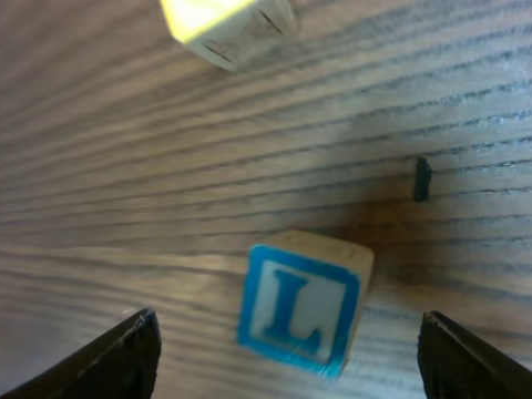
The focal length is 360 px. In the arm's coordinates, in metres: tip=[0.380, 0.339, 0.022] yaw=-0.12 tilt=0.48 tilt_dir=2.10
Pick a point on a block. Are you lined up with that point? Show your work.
Block: at (308, 275)
Where the gripper would land: (286, 330)
Gap right in the picture ≈ 0.006 m
Gap up in the picture ≈ 0.016 m
Picture right, in the arm's axes = (cos(yaw), sin(yaw)) = (cos(-0.12), sin(-0.12)) = (0.993, -0.120)
Picture up, in the arm's axes = (-sin(yaw), cos(yaw)) = (0.120, 0.993)
Move = gap right · picture right + gap up · picture up = 0.006 · (0.993, -0.120) + 0.016 · (0.120, 0.993) = (0.008, 0.015) m
New position = tip + move = (0.380, 0.339) + (0.008, 0.015) = (0.388, 0.354) m
Length of the move = √(0.008² + 0.015²) = 0.017 m
Lined up (within 0.02 m)? 0.017 < 0.02, so yes
